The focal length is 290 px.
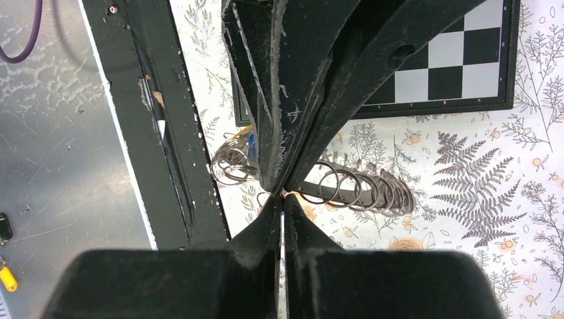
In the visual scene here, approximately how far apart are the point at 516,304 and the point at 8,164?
2.552 ft

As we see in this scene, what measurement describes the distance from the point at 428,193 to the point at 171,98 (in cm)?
36.3

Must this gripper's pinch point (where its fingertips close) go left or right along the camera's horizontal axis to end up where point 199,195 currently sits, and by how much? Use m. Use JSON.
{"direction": "left", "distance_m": 0.123}

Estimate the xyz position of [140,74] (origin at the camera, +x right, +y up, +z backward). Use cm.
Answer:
(-19.9, 12.3, -39.5)

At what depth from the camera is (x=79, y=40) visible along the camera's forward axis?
40.3cm

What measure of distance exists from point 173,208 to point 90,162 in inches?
5.91

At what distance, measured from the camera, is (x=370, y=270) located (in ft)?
0.104

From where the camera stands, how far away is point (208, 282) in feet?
0.102

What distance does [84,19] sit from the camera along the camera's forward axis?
39.6 cm

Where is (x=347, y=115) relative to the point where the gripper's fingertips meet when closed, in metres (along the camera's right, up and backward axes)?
(0.023, 0.035, 0.049)

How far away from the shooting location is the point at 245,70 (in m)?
0.122

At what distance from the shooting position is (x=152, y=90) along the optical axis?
399 mm

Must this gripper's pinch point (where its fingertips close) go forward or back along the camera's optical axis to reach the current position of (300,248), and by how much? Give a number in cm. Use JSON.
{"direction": "back", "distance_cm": 7.2}

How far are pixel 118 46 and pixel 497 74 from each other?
0.471 metres

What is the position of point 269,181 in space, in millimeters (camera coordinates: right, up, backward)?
(-7, -8, -127)

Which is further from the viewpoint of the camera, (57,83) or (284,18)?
(57,83)

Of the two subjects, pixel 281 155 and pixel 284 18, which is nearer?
pixel 284 18

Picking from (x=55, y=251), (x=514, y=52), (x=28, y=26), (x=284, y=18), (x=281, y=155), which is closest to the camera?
(x=284, y=18)

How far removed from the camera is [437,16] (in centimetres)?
7.1

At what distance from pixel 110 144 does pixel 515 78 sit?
1.752 feet

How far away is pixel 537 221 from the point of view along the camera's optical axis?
345mm

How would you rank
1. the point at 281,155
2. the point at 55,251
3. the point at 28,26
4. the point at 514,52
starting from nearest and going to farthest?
the point at 281,155 → the point at 514,52 → the point at 28,26 → the point at 55,251

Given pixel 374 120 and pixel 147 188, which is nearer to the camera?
pixel 374 120

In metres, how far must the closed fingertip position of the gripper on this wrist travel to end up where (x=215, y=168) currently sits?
0.272

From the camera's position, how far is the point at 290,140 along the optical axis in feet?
0.348

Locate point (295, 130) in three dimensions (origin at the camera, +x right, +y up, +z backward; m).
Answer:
(0.004, 0.011, -0.102)

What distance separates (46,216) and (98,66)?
27.0 cm
